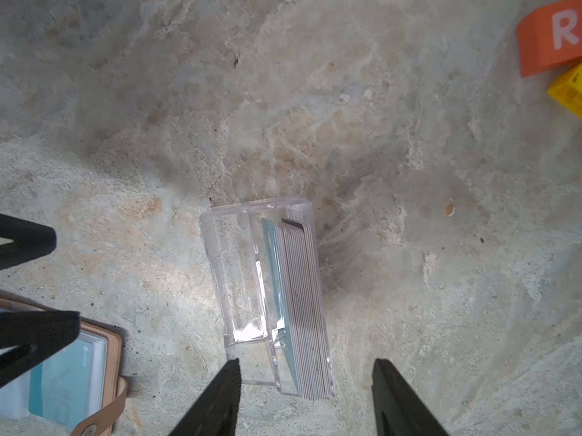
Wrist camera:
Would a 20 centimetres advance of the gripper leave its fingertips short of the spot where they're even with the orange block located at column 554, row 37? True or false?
False.
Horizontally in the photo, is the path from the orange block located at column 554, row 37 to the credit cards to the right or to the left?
Left.
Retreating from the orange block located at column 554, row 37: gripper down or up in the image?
Down.
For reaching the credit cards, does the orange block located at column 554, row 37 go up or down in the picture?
Down.
